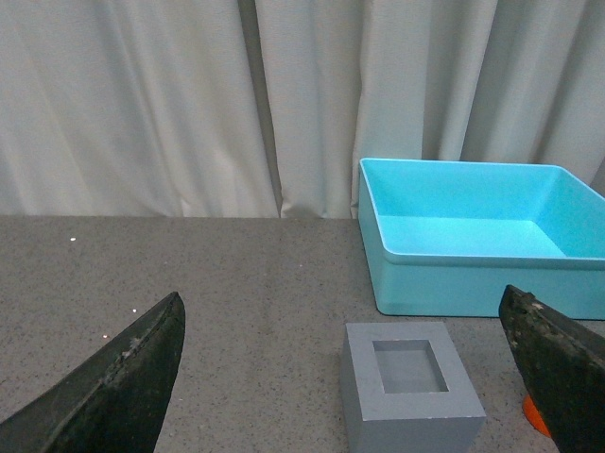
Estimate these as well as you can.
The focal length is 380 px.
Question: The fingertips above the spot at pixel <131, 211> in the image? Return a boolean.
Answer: False

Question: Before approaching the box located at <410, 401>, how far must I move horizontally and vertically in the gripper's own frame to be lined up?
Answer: Right 7.0cm, down 17.9cm

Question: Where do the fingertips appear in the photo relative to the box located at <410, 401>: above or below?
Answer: Above

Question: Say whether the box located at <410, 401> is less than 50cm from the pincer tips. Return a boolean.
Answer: True

